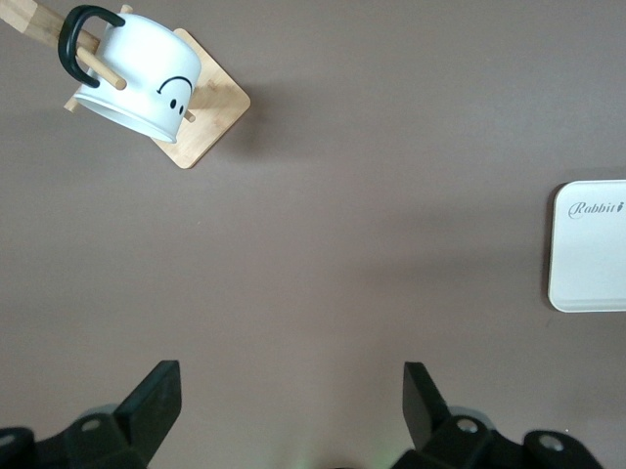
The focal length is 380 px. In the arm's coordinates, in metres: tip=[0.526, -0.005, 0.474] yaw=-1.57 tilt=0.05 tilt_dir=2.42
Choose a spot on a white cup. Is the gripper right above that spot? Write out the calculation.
White cup: at (159, 67)
Spot straight below the gripper: (319, 239)
Gap right in the image ≈ -0.130 m
Gap up in the image ≈ 0.194 m
Image right, in the arm's axes = (cos(yaw), sin(yaw)) = (cos(-1.57), sin(-1.57)) = (0.001, -1.000)
Image up, in the arm's axes = (-sin(yaw), cos(yaw)) = (1.000, 0.001)
Move = gap right * image right + gap up * image up = -0.130 * (0.001, -1.000) + 0.194 * (1.000, 0.001) = (0.194, 0.130) m
New position = tip + move = (0.526, -0.005) + (0.194, 0.130) = (0.720, 0.125) m
Length of the move = sqrt(0.194^2 + 0.130^2) = 0.234 m
Lined up (within 0.02 m)? 0.234 >= 0.02, so no
